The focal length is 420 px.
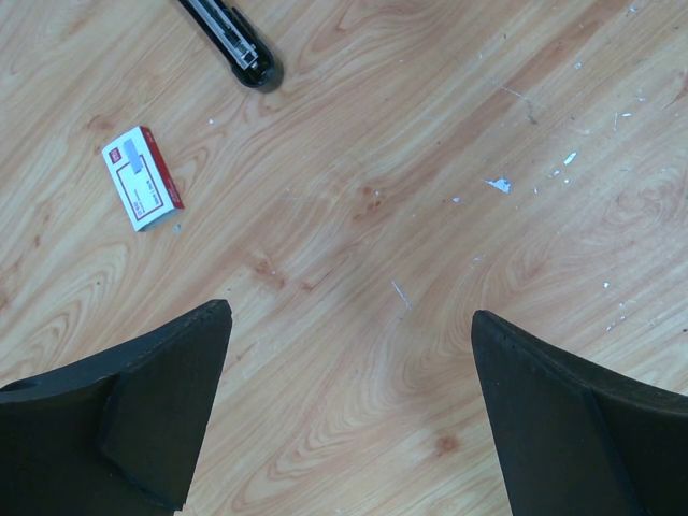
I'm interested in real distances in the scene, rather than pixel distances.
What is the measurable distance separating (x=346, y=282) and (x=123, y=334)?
192 mm

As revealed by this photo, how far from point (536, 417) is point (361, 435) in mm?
217

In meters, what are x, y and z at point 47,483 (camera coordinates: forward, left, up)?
(0.065, 0.048, -0.035)

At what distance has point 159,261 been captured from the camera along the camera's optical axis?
1.058 ft

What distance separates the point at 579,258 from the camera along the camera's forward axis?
25.2cm

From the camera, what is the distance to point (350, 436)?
29.4cm

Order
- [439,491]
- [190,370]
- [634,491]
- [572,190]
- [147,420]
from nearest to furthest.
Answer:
1. [634,491]
2. [147,420]
3. [190,370]
4. [572,190]
5. [439,491]

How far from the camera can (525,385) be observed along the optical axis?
0.10 meters

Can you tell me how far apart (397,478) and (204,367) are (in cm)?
21.4

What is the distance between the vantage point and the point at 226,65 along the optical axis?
29.9 centimetres

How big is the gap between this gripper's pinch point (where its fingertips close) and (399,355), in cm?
14.4

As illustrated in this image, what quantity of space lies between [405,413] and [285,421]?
8.9 centimetres

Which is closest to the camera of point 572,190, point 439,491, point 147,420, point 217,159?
point 147,420

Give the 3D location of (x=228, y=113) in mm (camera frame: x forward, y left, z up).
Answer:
(301, 88, 107)

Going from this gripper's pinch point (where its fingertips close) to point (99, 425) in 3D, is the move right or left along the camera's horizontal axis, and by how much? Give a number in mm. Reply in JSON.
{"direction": "left", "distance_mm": 45}

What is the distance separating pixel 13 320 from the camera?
14.20 inches

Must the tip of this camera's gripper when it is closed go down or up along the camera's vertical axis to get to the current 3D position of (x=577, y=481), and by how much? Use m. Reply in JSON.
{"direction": "down", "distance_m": 0.023}

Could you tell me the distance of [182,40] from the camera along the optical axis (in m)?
0.31

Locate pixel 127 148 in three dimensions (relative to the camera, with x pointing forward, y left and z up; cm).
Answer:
(30.9, 16.6, 8.4)

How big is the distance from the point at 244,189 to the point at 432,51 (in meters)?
0.16

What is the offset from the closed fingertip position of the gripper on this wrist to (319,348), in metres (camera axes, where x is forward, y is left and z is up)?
(0.146, 0.021, -0.043)

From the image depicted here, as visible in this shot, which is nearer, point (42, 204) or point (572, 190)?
point (572, 190)

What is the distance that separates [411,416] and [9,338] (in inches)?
13.82

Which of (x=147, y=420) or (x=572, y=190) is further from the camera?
(x=572, y=190)

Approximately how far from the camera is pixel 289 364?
11.89 inches

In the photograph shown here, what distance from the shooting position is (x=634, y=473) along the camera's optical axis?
63 millimetres
